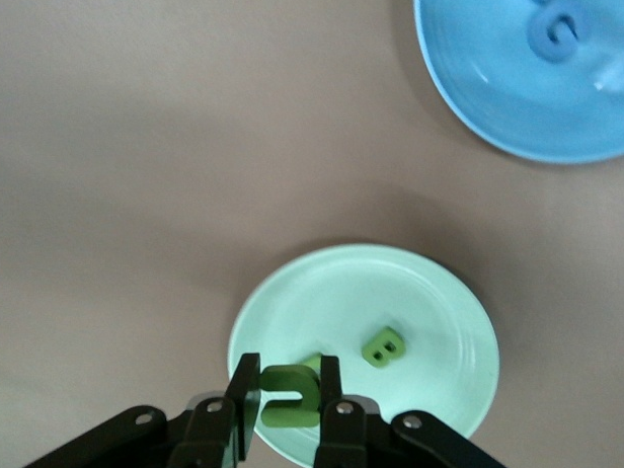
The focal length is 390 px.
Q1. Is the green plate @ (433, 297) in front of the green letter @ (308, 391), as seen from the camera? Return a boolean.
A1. False

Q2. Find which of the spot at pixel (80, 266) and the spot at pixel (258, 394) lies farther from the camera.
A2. The spot at pixel (80, 266).

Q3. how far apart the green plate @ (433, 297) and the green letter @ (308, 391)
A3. 16.7 cm.

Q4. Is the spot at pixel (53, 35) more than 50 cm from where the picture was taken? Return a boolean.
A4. False

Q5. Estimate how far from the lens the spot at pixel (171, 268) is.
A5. 30.6 cm.

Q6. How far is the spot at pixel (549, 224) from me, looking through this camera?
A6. 27.5 cm.

